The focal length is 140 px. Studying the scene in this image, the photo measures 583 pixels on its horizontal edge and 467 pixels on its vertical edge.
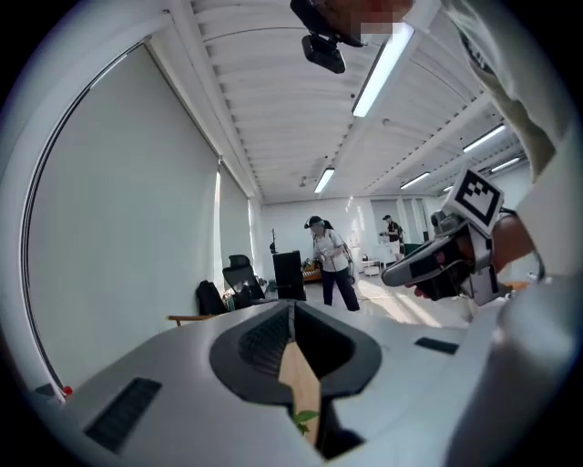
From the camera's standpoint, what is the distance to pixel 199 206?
1.352m

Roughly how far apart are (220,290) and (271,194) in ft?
11.182

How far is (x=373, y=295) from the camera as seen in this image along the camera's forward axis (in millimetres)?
2428

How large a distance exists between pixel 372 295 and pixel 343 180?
3.250 meters

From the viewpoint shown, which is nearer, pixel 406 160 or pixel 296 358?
pixel 296 358

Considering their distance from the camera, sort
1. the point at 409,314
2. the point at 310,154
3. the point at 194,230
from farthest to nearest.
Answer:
the point at 310,154 > the point at 409,314 > the point at 194,230

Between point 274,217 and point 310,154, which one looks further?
point 274,217

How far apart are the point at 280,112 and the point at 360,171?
9.147ft

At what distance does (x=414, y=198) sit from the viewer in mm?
4939

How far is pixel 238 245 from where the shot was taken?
8.292ft

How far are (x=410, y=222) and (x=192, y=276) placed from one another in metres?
7.041

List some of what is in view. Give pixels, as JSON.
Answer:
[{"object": "leaf", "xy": [304, 418]}]

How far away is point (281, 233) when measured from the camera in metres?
4.444

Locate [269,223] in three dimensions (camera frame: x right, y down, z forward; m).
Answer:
(-0.728, -0.356, 4.478)

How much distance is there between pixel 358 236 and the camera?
15.010ft

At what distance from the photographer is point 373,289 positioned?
271.0cm

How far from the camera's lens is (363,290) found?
278.8cm

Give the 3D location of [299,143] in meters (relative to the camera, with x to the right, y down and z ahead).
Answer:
(0.146, -1.661, 2.270)
